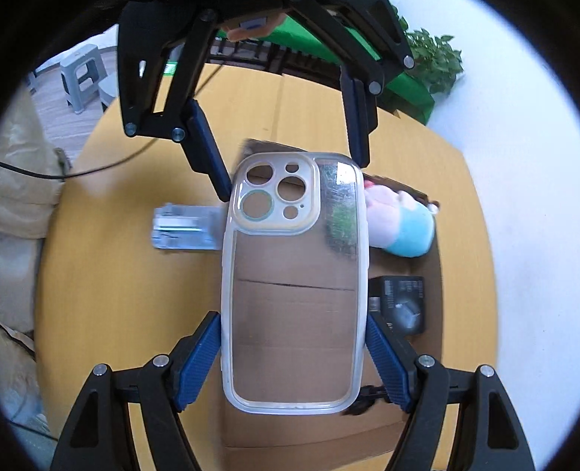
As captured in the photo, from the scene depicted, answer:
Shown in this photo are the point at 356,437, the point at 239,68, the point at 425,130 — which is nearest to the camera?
the point at 356,437

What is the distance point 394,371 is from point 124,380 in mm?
106

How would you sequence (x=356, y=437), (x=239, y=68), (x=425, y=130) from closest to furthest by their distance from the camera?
(x=356, y=437)
(x=239, y=68)
(x=425, y=130)

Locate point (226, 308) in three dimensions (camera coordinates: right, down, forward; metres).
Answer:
(-0.033, 0.037, 0.110)

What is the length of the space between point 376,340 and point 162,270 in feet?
0.967

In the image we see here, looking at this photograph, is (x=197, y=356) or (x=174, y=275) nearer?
(x=197, y=356)

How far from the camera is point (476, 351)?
43.5 centimetres

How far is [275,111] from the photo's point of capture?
456 millimetres

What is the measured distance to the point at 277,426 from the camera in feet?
0.838

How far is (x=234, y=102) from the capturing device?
433 mm

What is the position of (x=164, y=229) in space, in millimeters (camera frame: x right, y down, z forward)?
(-178, -11, 290)

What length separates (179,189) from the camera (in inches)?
13.19

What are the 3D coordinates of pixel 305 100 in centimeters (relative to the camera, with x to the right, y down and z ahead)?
(3.9, -33.9, 50.2)

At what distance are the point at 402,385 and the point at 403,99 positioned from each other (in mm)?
1342

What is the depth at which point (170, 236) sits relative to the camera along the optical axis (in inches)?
11.65

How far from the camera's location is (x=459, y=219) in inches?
22.34

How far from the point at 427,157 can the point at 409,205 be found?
427 mm

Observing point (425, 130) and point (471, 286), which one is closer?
point (471, 286)

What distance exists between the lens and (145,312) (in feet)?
0.855

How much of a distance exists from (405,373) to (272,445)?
1.096ft

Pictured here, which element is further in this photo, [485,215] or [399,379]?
[485,215]

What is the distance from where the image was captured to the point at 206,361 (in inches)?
3.38

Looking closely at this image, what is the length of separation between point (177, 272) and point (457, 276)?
64.0 centimetres
